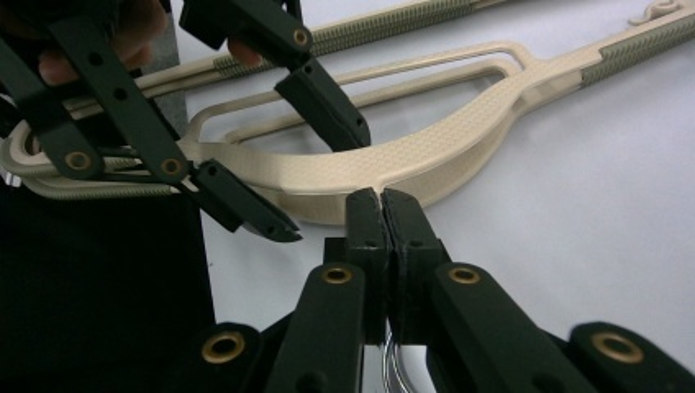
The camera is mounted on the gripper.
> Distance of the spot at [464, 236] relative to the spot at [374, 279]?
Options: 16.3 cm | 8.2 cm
8.2 cm
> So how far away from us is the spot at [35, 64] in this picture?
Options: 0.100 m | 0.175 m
0.100 m
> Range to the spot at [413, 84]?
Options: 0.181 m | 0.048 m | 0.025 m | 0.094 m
0.181 m
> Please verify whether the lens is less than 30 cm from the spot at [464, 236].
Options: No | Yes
Yes
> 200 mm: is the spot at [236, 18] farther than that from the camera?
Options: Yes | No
No
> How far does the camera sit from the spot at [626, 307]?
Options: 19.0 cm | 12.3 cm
12.3 cm
